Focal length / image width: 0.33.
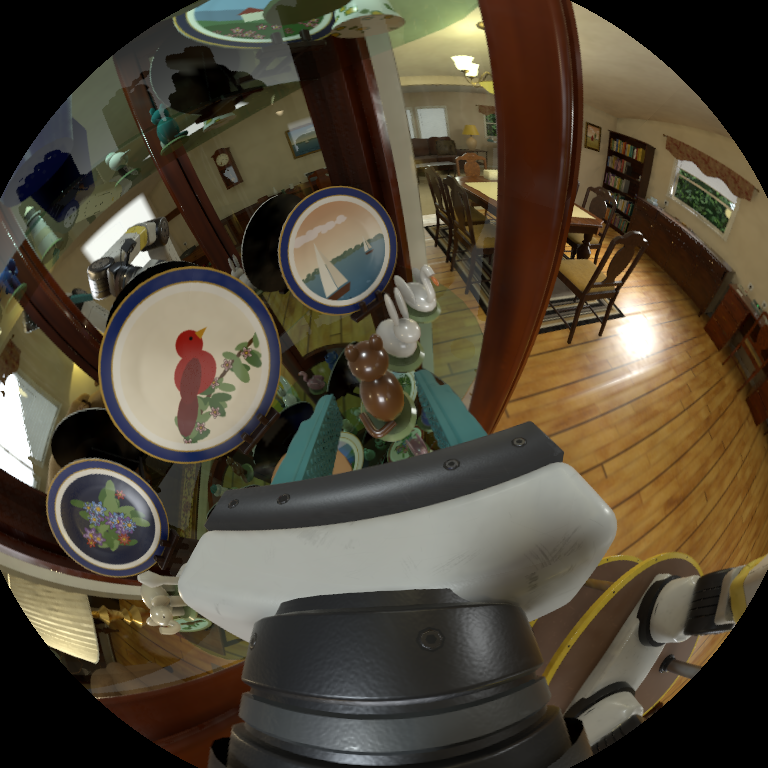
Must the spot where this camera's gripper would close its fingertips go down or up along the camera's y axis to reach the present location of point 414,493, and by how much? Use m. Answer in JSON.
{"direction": "down", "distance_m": 0.017}

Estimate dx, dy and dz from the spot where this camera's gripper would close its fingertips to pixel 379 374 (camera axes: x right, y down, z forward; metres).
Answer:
(0.002, -0.017, -0.002)

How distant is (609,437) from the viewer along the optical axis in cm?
118.1

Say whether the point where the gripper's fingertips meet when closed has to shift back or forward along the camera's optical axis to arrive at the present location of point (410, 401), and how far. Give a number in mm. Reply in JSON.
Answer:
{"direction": "forward", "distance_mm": 57}

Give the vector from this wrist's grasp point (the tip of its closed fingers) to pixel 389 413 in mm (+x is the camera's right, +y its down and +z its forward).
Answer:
(9, 13, 19)

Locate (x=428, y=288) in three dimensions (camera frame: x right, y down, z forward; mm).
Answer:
(50, -108, 274)

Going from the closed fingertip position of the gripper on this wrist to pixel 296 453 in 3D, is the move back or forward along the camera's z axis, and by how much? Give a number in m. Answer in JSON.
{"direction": "back", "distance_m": 0.072}

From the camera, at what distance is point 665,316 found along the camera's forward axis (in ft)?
5.01

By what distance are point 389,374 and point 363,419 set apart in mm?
56

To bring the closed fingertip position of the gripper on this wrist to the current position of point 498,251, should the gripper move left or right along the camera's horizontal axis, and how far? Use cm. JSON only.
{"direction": "right", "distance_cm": 6.3}

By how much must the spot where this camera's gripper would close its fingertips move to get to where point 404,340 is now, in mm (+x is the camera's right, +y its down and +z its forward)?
(24, -51, 52)

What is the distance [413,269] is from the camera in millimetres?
308

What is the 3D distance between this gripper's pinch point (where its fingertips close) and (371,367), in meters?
0.02

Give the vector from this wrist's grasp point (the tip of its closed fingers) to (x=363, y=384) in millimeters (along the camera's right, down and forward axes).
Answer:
(-11, -10, 13)

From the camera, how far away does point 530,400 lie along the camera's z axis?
1.45 meters

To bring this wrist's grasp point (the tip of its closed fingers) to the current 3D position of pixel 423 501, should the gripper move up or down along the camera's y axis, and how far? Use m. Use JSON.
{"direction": "down", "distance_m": 0.018}

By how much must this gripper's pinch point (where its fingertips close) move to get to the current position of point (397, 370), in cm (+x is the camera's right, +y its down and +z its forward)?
(1.9, -2.5, 9.2)

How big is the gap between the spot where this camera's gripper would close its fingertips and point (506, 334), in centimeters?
10.0

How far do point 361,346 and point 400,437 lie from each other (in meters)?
0.09

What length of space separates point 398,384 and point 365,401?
1.16 inches
